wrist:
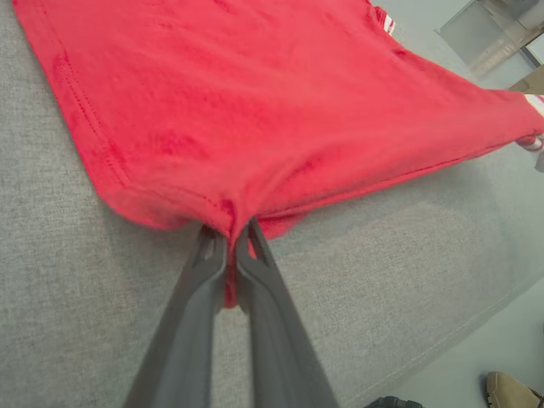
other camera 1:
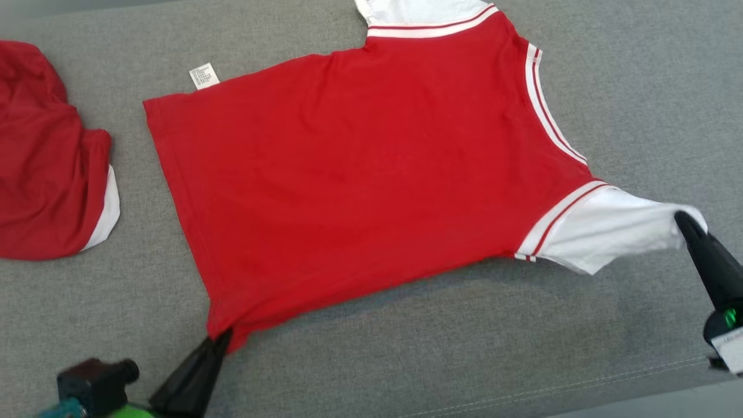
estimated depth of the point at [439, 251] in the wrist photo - 29.7 centimeters
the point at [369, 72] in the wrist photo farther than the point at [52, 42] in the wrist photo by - 18.7 centimeters
